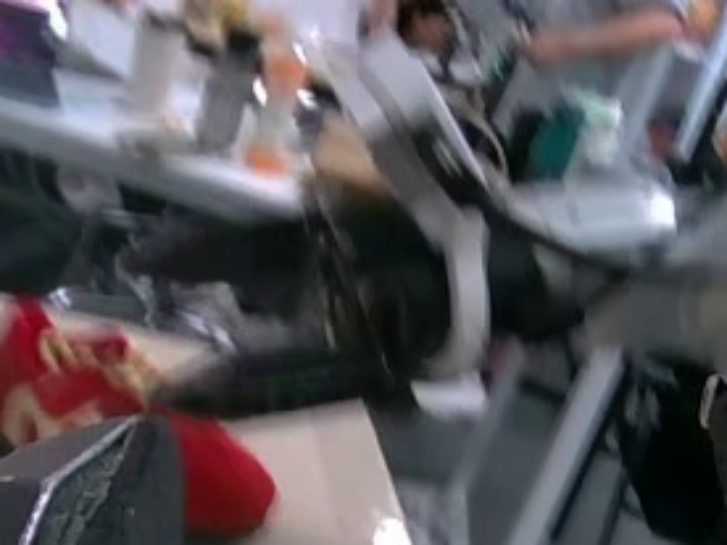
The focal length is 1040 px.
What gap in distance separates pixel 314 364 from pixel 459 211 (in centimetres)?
6.6

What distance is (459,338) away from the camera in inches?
12.98

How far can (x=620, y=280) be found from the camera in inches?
14.43

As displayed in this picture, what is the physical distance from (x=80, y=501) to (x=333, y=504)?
492 mm

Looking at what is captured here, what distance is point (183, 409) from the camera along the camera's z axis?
33.5 cm

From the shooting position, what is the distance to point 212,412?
32.9 centimetres

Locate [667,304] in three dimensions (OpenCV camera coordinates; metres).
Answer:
(0.109, 0.011, 0.378)

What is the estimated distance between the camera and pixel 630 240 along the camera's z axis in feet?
1.22

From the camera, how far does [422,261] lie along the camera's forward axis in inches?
12.93

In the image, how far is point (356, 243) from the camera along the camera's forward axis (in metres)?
0.33

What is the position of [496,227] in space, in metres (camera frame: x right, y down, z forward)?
(0.043, -0.015, 0.341)

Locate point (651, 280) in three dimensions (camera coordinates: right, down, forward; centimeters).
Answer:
(10.2, 0.3, 37.1)

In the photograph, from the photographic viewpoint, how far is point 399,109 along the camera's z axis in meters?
0.33

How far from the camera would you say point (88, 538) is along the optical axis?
0.234ft
